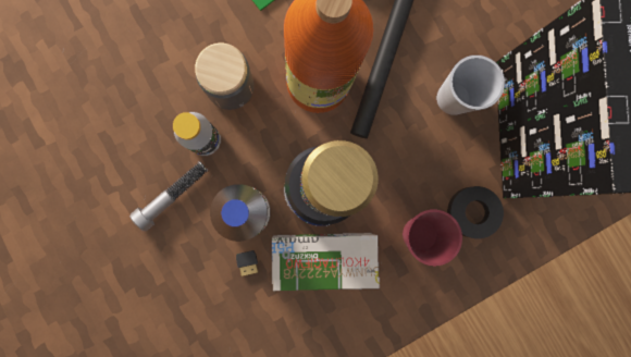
**Question:** Guess how far the jar at (224, 76) is from the lens. In mm, please. Digits only.
**Answer:** 679

**Question:** How far back from the lens is the bottle at (196, 133), in mm? Digits only.
**Answer:** 647

**Question:** Checking: how far is point (420, 222) from my camera right now, in mm? Digits only.
**Answer:** 782

**Question:** How far away does the cup at (433, 237) sit from the point where this was shot, in mm? Digits only.
**Answer:** 782

**Question:** Between point (211, 78) and point (277, 3), which is further from where the shot was taken?
**Answer:** point (277, 3)

**Question:** Checking: how far is point (329, 94) from my camera right now, in mm? Digits only.
**Answer:** 661

**Question:** How far is point (330, 269) from where the picture was taken, in mm? Digits only.
**Answer:** 706

